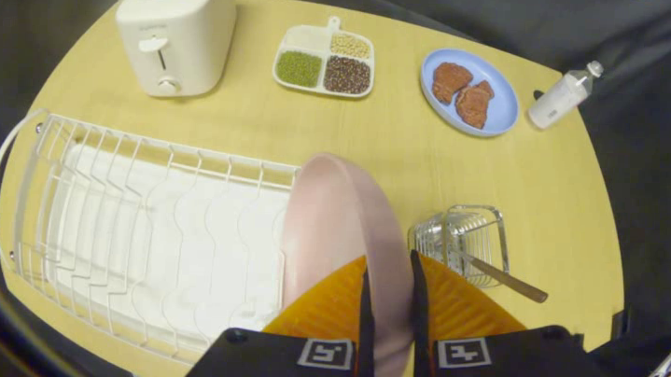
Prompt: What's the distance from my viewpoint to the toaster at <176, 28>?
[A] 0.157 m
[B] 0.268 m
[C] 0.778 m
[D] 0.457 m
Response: B

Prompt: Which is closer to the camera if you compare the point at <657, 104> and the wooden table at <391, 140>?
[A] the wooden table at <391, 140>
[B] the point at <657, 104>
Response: A

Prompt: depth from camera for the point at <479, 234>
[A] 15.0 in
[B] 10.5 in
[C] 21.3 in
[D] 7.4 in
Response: A

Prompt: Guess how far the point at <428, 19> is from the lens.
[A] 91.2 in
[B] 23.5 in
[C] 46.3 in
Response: B

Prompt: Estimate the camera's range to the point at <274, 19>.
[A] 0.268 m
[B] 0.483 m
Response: B

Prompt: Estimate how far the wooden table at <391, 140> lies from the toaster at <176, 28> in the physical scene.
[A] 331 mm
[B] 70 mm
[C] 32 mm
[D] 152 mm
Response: A

